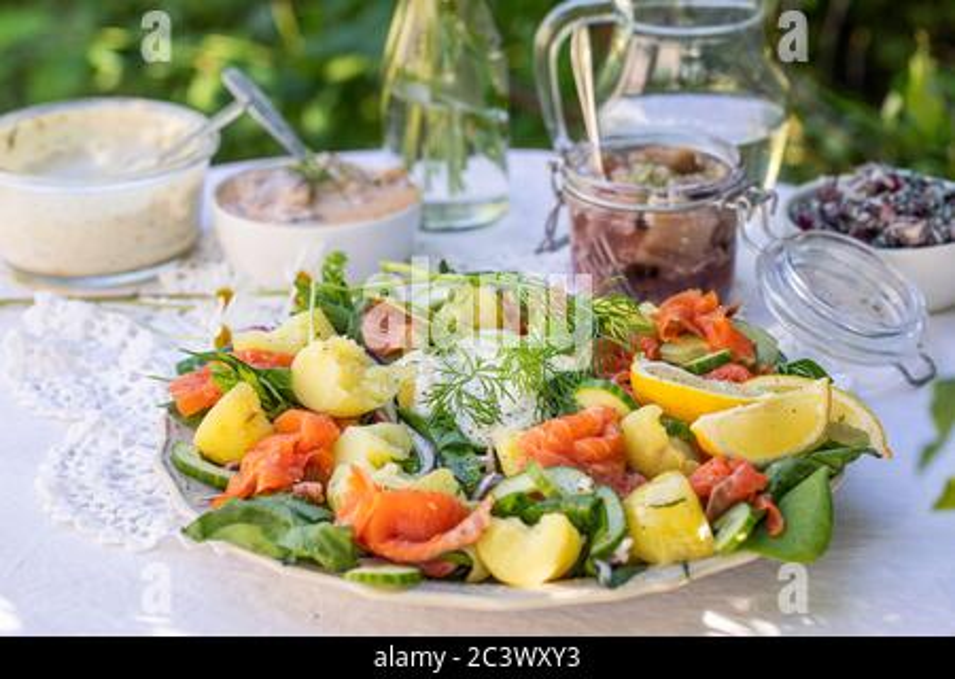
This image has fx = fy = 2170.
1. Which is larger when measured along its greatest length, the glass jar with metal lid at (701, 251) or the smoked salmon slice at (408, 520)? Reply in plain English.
In actual size, the bigger of the smoked salmon slice at (408, 520) and the glass jar with metal lid at (701, 251) is the glass jar with metal lid.
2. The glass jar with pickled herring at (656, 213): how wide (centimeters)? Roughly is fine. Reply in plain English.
Measured across, the glass jar with pickled herring at (656, 213) comes to 10 cm.
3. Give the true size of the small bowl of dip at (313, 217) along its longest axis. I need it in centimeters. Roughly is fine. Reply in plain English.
Based on the photo, the length of the small bowl of dip at (313, 217) is estimated at 12 cm.
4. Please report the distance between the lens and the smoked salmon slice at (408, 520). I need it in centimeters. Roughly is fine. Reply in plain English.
The camera depth at the smoked salmon slice at (408, 520) is 93 cm.
